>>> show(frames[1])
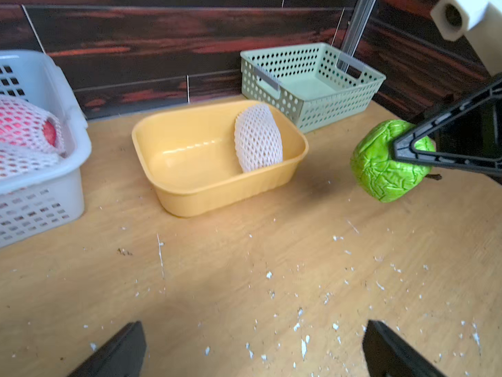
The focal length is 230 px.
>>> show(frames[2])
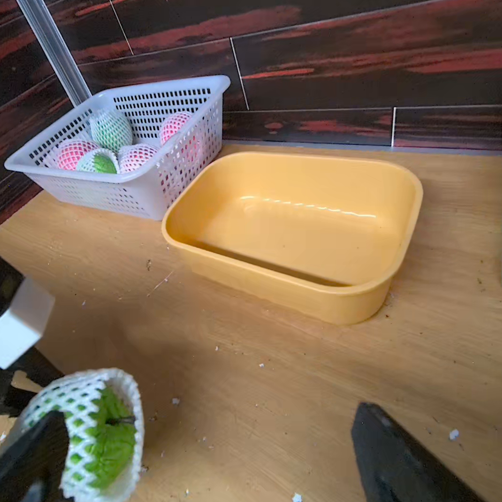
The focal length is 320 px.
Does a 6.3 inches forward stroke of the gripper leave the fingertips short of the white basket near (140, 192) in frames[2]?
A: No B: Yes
B
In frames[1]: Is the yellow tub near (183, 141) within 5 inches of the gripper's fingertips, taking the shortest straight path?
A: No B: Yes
A
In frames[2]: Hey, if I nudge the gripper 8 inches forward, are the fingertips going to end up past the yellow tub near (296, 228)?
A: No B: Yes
A
